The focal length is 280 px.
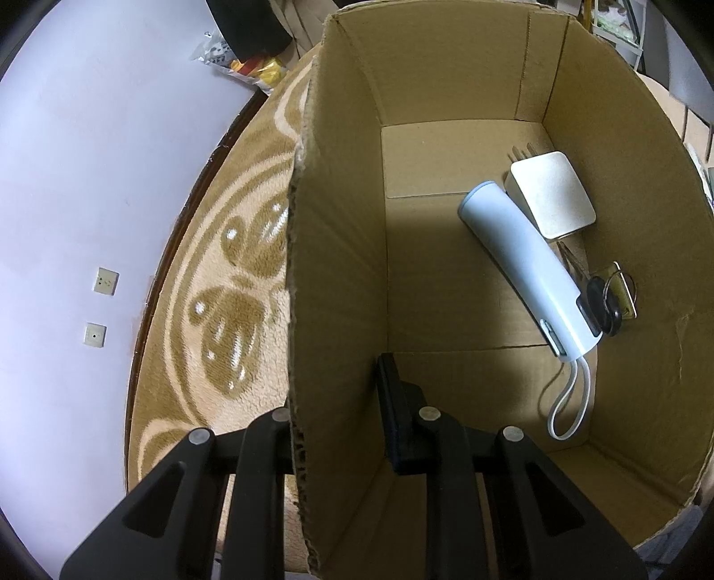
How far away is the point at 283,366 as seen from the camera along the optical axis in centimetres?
19.1

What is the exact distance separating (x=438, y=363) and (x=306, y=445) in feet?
0.345

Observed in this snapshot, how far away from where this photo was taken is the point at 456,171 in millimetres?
169

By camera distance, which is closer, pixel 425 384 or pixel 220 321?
pixel 425 384

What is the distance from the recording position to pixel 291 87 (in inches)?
11.85

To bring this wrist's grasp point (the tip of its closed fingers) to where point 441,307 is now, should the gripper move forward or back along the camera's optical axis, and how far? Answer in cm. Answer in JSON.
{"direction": "forward", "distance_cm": 2.7}

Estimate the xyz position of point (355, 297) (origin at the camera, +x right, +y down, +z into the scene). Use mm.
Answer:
(1, 3, 113)

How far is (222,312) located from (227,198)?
127mm

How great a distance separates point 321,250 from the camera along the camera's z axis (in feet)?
0.275

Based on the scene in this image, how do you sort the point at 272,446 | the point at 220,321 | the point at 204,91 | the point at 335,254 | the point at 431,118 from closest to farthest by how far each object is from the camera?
the point at 272,446 → the point at 335,254 → the point at 431,118 → the point at 220,321 → the point at 204,91

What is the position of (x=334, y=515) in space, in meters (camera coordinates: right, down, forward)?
(-0.007, 0.078, 0.072)

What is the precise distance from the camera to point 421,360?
0.155 metres

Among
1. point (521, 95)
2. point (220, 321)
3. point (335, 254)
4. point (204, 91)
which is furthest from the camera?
point (204, 91)

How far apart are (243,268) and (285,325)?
0.243 ft

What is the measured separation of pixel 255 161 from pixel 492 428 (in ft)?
1.067

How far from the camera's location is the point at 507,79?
0.125 meters

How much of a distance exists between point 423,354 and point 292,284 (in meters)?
0.110

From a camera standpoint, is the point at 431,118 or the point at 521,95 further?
the point at 431,118

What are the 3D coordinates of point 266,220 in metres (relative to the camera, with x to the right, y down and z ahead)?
(-0.079, -0.064, 0.237)

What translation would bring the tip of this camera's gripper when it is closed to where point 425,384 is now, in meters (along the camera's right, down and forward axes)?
(0.042, 0.020, 0.020)

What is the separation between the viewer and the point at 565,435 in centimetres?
11.2

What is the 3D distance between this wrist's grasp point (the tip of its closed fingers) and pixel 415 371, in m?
0.045

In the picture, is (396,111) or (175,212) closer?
(396,111)

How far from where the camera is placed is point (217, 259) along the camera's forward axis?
250 mm

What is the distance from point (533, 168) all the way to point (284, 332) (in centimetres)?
20.4

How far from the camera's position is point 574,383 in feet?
0.390

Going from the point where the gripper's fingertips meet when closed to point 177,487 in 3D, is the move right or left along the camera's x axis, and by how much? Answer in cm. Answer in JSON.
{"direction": "left", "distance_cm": 4.6}
